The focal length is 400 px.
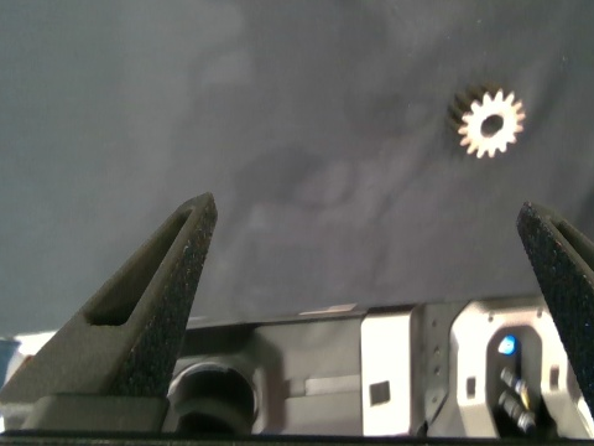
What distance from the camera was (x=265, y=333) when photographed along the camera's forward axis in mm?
407

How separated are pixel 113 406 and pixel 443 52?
0.243m

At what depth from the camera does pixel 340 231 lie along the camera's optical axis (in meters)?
0.304

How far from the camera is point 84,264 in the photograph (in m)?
0.309

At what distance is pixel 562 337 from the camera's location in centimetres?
9.5

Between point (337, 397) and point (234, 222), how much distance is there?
0.242m

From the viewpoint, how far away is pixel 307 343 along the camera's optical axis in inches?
16.19

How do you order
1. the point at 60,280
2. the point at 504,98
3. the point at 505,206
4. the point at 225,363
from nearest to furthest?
the point at 504,98, the point at 505,206, the point at 60,280, the point at 225,363

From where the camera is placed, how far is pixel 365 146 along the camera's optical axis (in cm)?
26.5

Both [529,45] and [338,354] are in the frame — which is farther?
[338,354]

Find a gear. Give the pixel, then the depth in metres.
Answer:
[490, 122], 0.241 metres

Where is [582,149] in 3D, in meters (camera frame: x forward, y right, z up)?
(0.271, 0.207, 0.053)

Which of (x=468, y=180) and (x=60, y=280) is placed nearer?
(x=468, y=180)

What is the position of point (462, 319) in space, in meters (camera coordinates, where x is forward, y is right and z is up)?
(0.435, 0.186, -0.108)

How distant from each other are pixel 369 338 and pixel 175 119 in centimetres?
28.7

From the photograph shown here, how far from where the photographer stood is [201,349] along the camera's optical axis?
1.323 feet

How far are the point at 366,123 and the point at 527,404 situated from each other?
0.399m

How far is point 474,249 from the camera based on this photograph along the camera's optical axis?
12.57 inches
